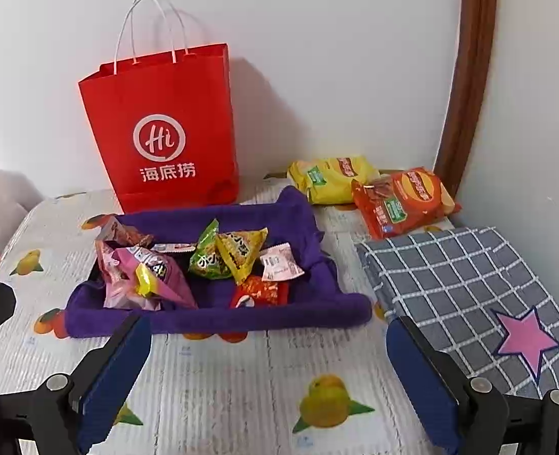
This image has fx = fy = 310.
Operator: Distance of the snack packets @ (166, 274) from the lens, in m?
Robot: 0.34 metres
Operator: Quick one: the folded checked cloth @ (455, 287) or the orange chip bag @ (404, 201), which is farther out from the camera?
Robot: The orange chip bag
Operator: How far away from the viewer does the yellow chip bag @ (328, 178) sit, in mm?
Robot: 541 millimetres
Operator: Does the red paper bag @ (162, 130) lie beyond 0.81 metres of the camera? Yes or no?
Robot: No
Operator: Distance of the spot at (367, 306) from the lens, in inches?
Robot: 14 inches
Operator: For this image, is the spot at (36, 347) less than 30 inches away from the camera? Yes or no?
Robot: Yes
